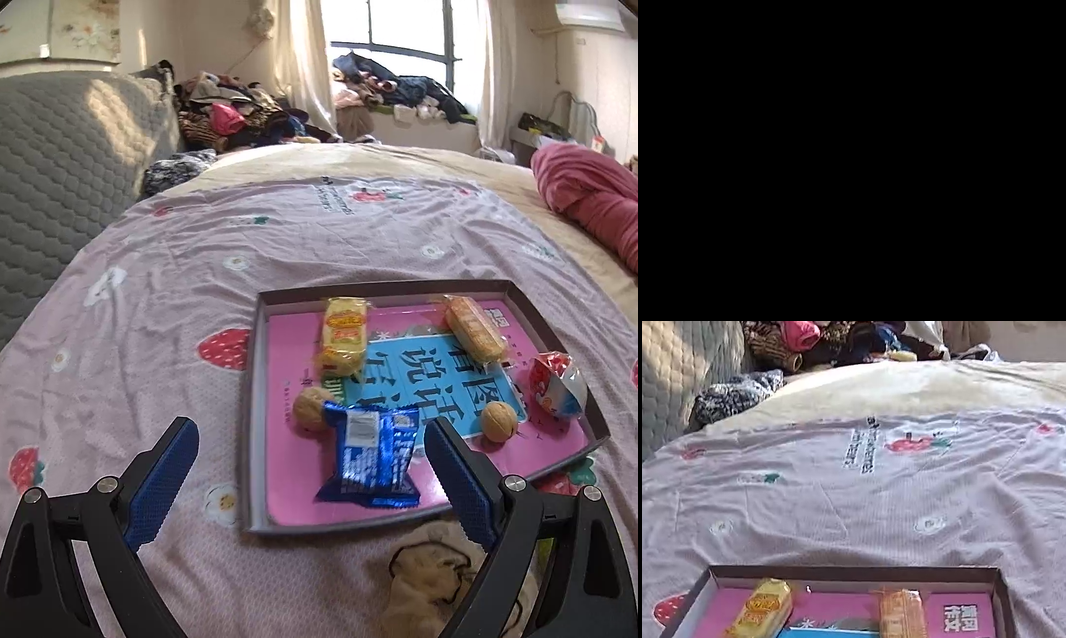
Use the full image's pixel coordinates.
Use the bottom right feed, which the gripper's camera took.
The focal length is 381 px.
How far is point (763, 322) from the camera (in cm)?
161.9
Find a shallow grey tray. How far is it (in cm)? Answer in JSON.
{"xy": [1008, 633], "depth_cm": 26.8}
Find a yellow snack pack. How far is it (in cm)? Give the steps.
Pixel: (759, 614)
Endpoints: (743, 607), (779, 632)
Apparent span = √((779 − 743)² + (632 − 607)²) = 44 px
Physical span ≈ 4.2 cm
Distance from the camera = focal length × physical span ÷ apparent span = 381 × 4.2 ÷ 44 = 36.4 cm
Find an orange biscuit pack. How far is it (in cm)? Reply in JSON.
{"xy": [902, 630], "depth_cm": 28.9}
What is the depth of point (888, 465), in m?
0.584
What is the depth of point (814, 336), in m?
1.499
